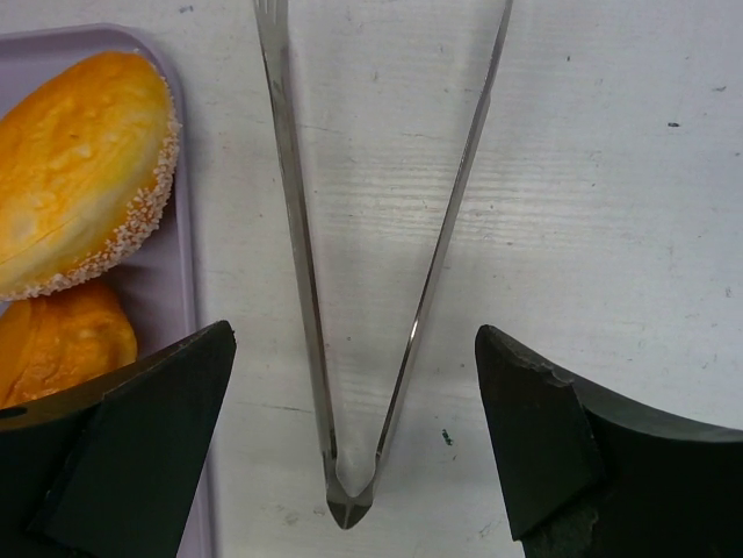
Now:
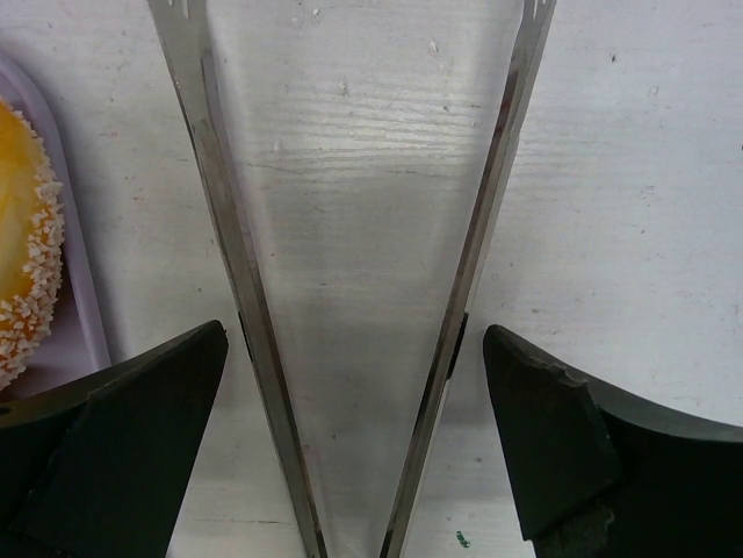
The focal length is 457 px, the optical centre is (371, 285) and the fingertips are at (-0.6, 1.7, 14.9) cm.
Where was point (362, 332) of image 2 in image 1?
[377, 255]
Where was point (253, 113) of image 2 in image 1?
[311, 91]
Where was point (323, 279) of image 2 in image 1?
[351, 212]
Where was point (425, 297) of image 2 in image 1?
[423, 227]
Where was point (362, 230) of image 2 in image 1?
[381, 176]
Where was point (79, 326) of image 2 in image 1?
[175, 238]
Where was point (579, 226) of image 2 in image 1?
[544, 179]
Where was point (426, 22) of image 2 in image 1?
[435, 32]
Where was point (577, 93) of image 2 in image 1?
[541, 82]
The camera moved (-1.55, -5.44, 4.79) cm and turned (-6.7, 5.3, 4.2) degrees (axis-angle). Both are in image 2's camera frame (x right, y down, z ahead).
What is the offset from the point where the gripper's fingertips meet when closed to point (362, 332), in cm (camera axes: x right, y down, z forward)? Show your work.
In image 1: (377, 255)
Lens distortion: small
With the camera's turn undone = (377, 255) rotated by (6.7, -5.3, -4.2) degrees = (330, 202)
Shift in y = 202 - 332 = -130 px
Pixels from centre = 202 - 285 = -83 px
Depth = (focal length * move down - pixels from centre * move ahead) / shift = (457 * (-5.44) - (-83) * 4.79) / (-130) = (-2486.08 - (-397.57)) / (-130) = -2088.51 / (-130) = 16.1 cm
Right of the camera = (x - centre x) * depth / focal length = (362 - 371) * 16.1 / 457 = -0.3 cm
Down from the camera = (y - centre y) * depth / focal length = (332 - 285) * 16.1 / 457 = 1.7 cm
Offset = (right, down, depth) - fingertips = (-0.3, 1.7, 16.1) - (-0.6, 1.7, 14.9) = (0.3, 0.0, 1.2) cm
If I closed now, would that point be between the fingertips? maybe
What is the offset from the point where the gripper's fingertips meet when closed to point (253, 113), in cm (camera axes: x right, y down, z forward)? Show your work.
In image 1: (311, 91)
Lens distortion: small
With the camera's turn undone = (311, 91) rotated by (6.7, -5.3, -4.2) degrees = (245, 27)
Shift in y = 27 - 113 = -86 px
Pixels from centre = 27 - 285 = -258 px
Depth = (focal length * move down - pixels from centre * move ahead) / shift = (457 * (-5.44) - (-258) * 4.79) / (-86) = (-2486.08 - (-1235.82)) / (-86) = -1250.26 / (-86) = 14.5 cm
Right of the camera = (x - centre x) * depth / focal length = (253 - 371) * 14.5 / 457 = -3.7 cm
Down from the camera = (y - centre y) * depth / focal length = (113 - 285) * 14.5 / 457 = -5.5 cm
Offset = (right, down, depth) - fingertips = (-3.7, -5.5, 14.5) - (-0.6, 1.7, 14.9) = (-3.1, -7.2, -0.4) cm
If I closed now, would that point be between the fingertips? no
